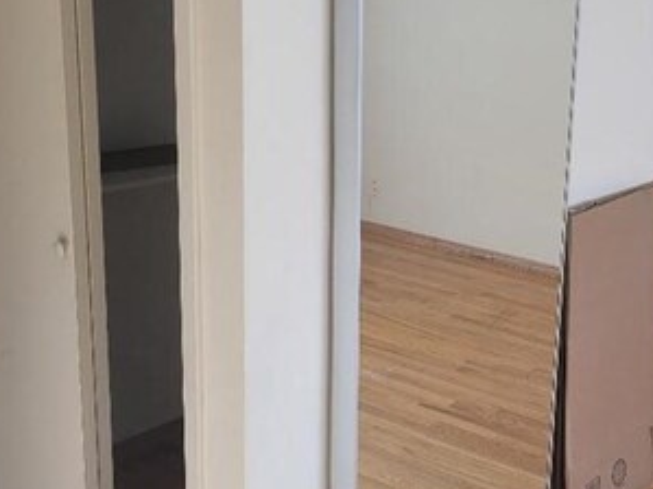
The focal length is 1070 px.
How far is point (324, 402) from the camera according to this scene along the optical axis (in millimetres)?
2173

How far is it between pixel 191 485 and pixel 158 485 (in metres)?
1.16

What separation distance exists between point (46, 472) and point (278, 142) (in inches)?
42.4

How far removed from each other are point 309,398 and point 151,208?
1.35 metres

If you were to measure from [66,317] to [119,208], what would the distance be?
91cm

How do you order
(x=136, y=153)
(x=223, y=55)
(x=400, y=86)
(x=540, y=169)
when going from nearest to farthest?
(x=223, y=55), (x=400, y=86), (x=540, y=169), (x=136, y=153)

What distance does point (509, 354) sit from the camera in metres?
2.78

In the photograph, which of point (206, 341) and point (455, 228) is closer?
point (206, 341)

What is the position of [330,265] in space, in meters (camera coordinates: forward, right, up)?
(2.09, 0.01, -0.04)

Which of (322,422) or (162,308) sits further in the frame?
(162,308)

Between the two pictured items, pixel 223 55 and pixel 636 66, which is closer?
pixel 223 55

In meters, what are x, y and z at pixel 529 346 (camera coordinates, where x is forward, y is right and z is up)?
(2.76, 0.53, -0.26)

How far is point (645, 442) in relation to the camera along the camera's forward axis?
10.2 feet

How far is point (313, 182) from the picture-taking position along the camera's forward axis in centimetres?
201

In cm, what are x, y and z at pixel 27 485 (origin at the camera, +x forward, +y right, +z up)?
(262, -68, -56)

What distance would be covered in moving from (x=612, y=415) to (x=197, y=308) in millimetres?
1434

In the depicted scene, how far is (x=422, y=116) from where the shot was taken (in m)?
2.35

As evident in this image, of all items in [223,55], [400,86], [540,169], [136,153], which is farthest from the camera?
[136,153]

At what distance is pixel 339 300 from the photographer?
6.90 ft

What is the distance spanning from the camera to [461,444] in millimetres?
2750

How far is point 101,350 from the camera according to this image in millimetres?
2418

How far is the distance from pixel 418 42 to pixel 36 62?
779 mm

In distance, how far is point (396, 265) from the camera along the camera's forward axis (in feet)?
7.76
